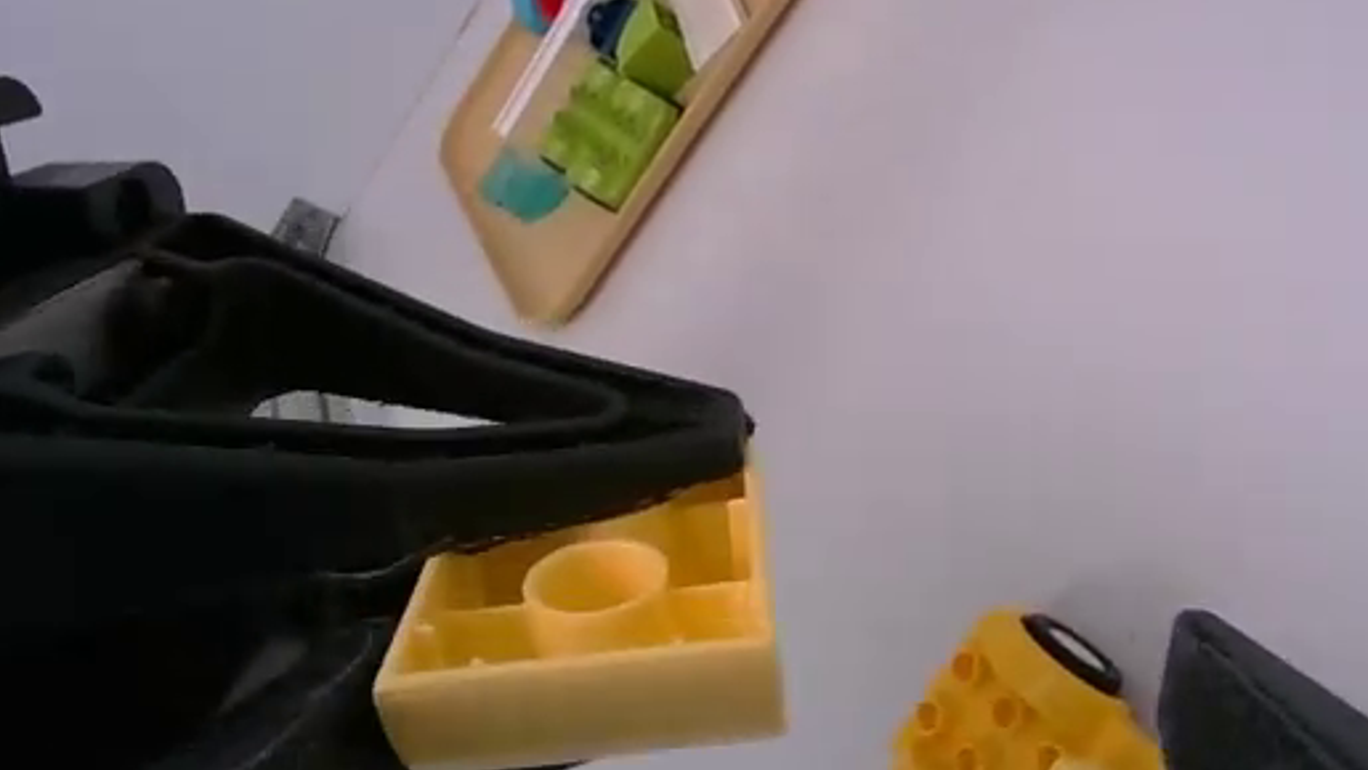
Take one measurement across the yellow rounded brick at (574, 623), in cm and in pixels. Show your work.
True size ≈ 3.2 cm
Opposite edges: (389, 649), (768, 597)
Apparent size = √((768 − 389)² + (649 − 597)²) = 383 px
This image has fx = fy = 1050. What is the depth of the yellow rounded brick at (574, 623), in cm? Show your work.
Depth = focal length × true size / apparent size = 1050 × 3.2 / 383 = 8.8 cm
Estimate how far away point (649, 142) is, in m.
0.49
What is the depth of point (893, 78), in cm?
41.1
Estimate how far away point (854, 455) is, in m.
0.35
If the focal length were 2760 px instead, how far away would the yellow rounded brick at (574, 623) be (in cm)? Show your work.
Depth = focal length × true size / apparent size = 2760 × 3.2 / 383 = 23.1 cm
